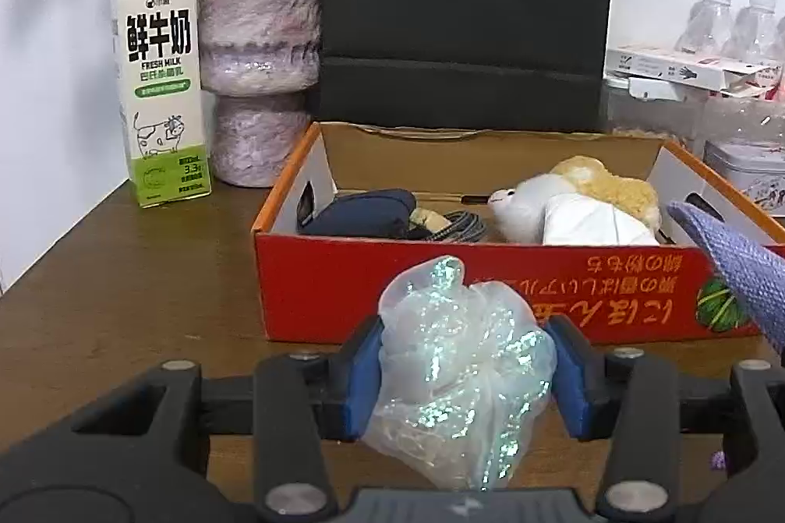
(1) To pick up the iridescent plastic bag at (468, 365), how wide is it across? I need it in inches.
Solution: The iridescent plastic bag at (468, 365): about 1.6 inches.
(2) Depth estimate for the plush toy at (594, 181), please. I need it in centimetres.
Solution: I'd say 45.8 centimetres.
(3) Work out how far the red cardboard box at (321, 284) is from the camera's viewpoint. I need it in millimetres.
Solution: It's about 302 millimetres away.
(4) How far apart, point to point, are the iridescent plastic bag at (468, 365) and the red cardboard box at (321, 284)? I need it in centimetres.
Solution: ~18.9 centimetres
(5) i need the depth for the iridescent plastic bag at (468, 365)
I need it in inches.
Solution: The depth is 5.1 inches.
